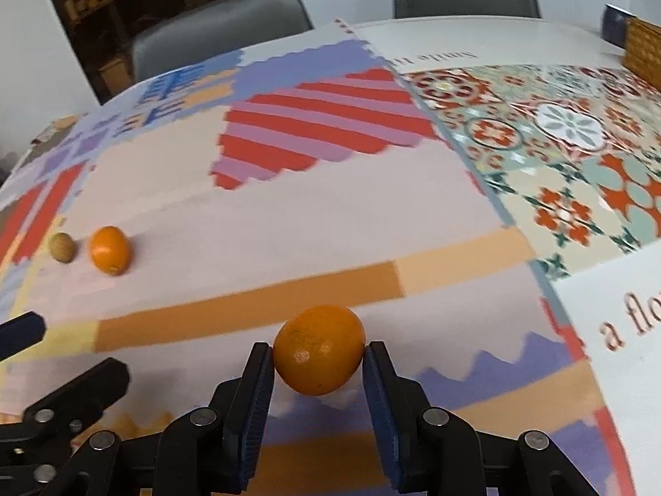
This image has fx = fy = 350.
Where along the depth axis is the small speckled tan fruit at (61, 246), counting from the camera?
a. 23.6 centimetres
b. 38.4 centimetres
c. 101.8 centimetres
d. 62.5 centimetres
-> a
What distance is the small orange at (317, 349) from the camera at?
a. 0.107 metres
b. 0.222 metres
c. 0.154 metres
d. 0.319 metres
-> a
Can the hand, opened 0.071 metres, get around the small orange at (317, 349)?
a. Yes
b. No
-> a
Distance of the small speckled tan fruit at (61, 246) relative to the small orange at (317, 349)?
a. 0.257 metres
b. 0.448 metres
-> a
